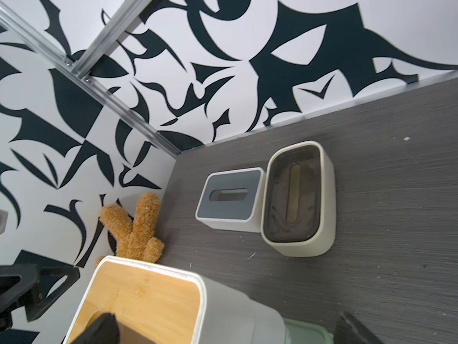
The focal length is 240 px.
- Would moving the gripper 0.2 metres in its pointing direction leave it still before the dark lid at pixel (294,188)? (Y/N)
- Y
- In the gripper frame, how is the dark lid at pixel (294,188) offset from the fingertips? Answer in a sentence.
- Measured from the fingertips in the gripper's frame, the dark lid at pixel (294,188) lies 11.8 centimetres to the right, 12.2 centimetres down and 34.6 centimetres forward.
